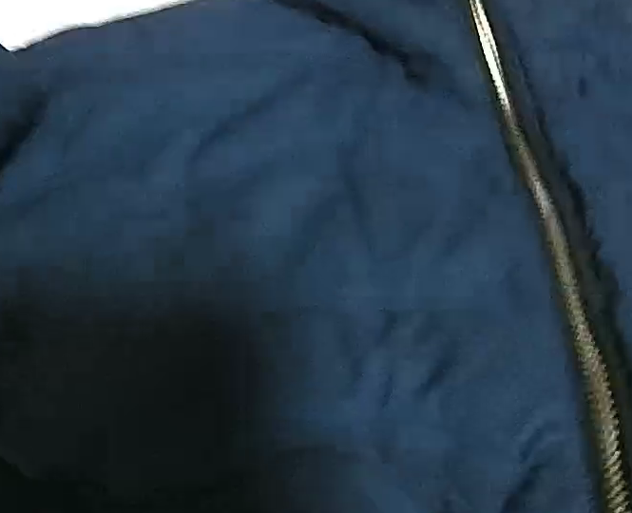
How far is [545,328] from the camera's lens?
0.434ft

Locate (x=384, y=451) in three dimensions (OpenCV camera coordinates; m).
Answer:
(0.015, 0.038, 0.113)

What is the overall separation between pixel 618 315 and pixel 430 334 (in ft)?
0.163

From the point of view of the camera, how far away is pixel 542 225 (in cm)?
15.2

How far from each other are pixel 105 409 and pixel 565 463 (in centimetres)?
10.0

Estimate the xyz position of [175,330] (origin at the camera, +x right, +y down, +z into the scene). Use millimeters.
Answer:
(-32, 17, 131)

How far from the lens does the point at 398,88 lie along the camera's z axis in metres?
0.194

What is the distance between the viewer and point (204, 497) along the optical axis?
0.105m

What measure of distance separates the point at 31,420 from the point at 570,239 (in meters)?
0.141

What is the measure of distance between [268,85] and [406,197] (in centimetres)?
6.7

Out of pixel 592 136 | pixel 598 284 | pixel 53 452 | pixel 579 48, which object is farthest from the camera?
pixel 579 48

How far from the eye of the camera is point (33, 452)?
0.108 metres

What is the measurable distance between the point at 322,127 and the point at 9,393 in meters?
0.119

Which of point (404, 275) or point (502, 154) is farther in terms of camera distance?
point (502, 154)

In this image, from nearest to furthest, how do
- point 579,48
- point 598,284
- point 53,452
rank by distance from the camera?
point 53,452
point 598,284
point 579,48

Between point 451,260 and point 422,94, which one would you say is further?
point 422,94

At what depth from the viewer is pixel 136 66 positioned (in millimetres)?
204

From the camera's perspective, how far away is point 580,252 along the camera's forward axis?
14.4 centimetres

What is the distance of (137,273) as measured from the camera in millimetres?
142

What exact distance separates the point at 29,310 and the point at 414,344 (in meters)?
0.093

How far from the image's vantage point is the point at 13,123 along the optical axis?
7.01 inches

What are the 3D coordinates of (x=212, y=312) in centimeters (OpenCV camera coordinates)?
(-2.4, 1.3, 13.4)
